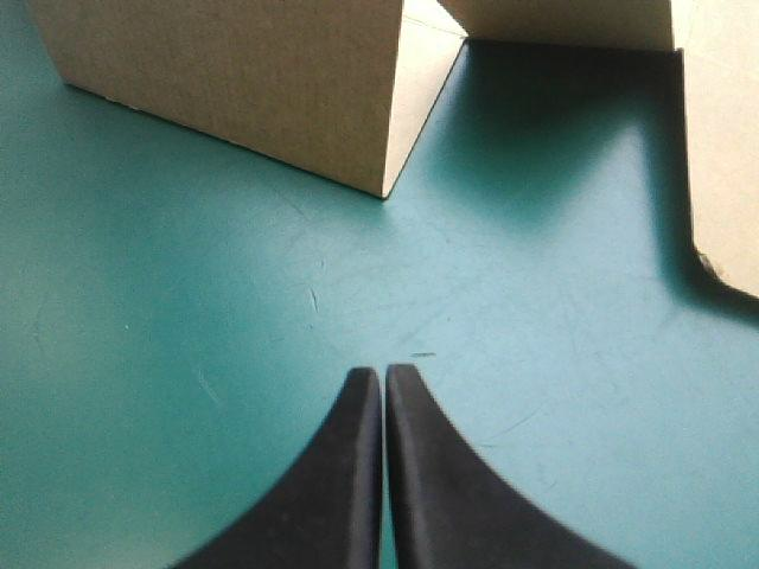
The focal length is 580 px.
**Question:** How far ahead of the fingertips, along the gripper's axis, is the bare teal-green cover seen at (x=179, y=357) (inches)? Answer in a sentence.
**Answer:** The bare teal-green cover seen at (x=179, y=357) lies ahead of the gripper tips, along the gripper axis, by 4.4 inches.

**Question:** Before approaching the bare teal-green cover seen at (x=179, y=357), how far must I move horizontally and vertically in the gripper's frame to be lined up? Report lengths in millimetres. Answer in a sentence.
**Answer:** Aligning the claw with the bare teal-green cover seen at (x=179, y=357) in the tool frame takes 81 millimetres left and 53 millimetres down.

